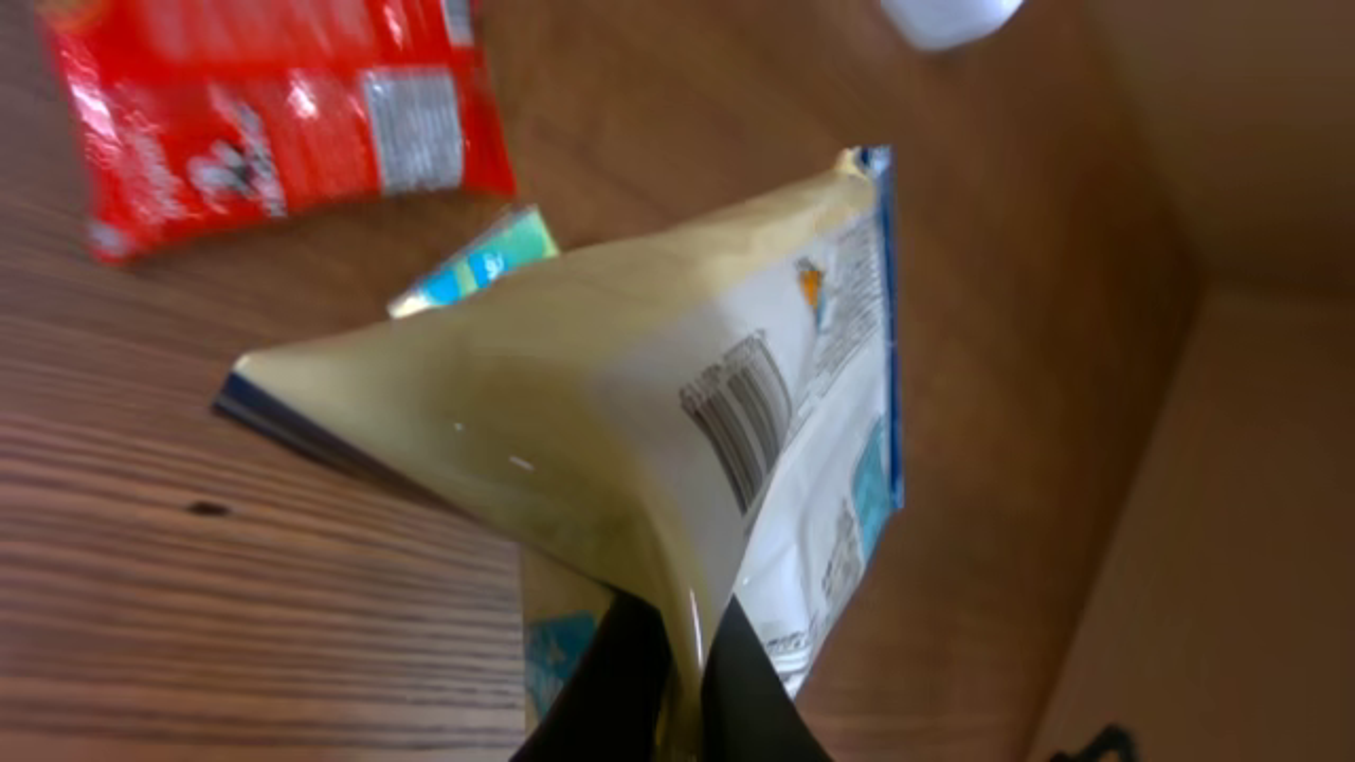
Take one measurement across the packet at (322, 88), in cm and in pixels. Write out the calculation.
True size ~ 12.3 cm
Edge pixels: (81, 131), (483, 60)
Size in pixels = sqrt((483 - 81)**2 + (131 - 60)**2) = 408 px
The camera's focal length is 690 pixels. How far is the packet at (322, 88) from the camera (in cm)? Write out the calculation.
Depth = focal length * true size / size in pixels = 690 * 12.3 / 408 = 20.8 cm
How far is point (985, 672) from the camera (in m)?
0.739
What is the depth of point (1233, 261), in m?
0.813
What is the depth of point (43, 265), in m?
0.214
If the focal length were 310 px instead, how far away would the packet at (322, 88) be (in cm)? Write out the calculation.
Depth = focal length * true size / size in pixels = 310 * 12.3 / 408 = 9.3 cm
